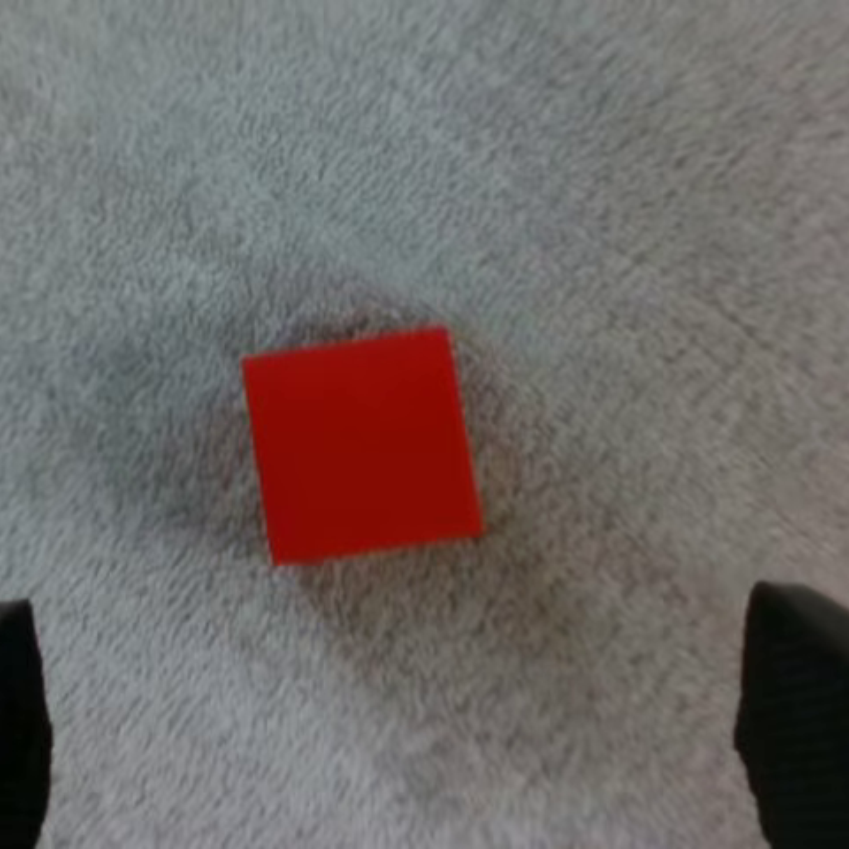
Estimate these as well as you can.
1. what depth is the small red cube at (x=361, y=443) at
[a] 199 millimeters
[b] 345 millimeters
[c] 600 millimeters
a
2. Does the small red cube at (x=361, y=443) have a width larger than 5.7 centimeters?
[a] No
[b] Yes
a
